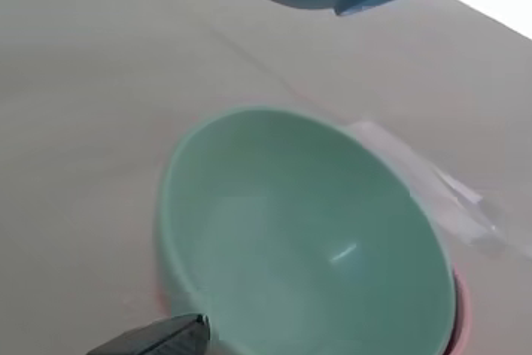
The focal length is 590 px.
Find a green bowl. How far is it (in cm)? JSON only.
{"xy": [294, 239], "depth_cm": 28.8}
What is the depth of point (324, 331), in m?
0.270
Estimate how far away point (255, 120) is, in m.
0.267
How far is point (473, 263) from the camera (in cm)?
38.2
